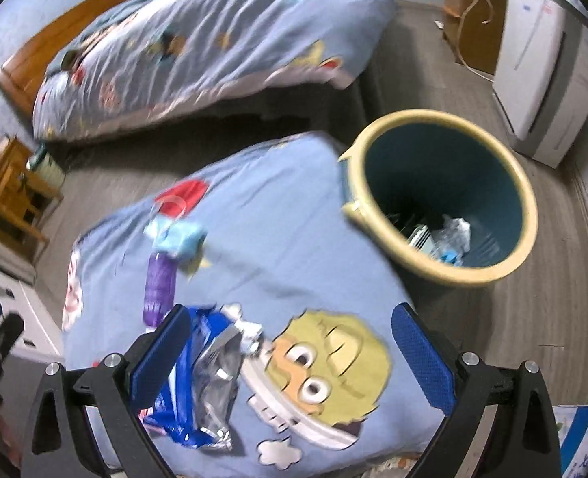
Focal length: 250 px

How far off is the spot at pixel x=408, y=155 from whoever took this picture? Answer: about 36.0 cm
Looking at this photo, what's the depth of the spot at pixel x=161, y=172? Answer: about 74.9 cm
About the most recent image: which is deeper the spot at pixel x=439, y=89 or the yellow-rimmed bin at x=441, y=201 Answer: the spot at pixel x=439, y=89
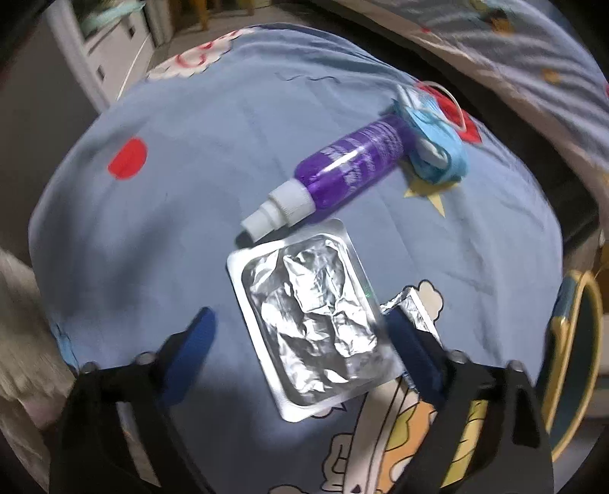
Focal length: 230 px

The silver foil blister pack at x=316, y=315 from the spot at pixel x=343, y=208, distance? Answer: about 6.7 cm
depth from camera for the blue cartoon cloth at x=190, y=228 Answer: about 12.9 cm
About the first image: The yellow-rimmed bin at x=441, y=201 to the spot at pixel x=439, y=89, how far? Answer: about 66.6 cm
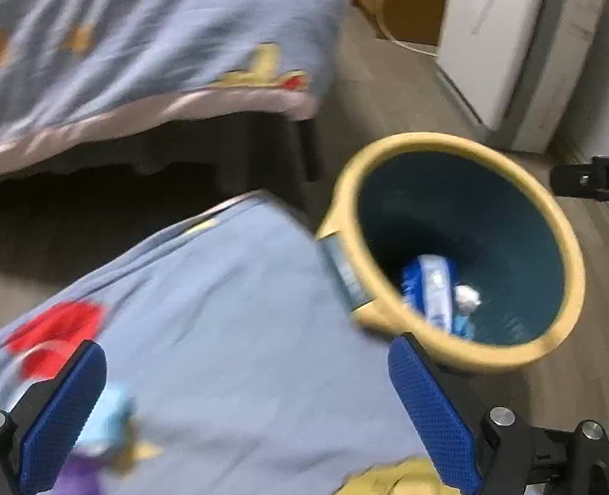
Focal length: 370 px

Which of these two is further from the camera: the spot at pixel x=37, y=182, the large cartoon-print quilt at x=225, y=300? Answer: the spot at pixel x=37, y=182
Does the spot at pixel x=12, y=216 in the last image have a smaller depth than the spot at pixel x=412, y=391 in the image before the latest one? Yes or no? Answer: no
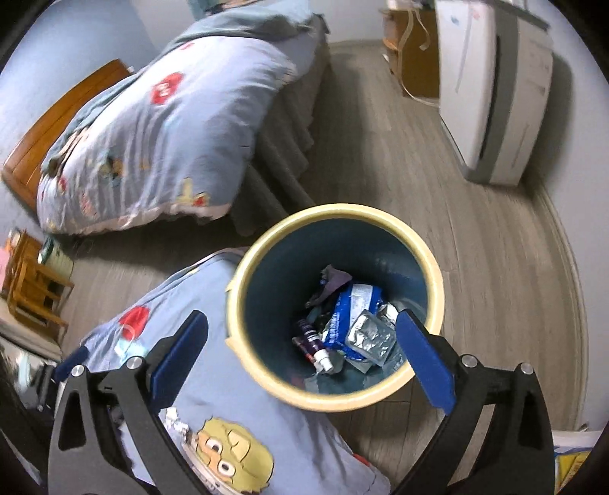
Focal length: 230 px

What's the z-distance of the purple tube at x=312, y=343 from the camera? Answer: about 38.0 cm
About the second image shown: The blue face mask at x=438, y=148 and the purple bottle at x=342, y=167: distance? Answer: about 7.4 cm
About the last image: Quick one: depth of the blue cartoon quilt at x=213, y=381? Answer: about 26.5 cm
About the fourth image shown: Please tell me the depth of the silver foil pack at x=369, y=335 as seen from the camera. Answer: about 35.9 cm
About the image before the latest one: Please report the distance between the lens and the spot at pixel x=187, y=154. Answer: about 47.7 cm
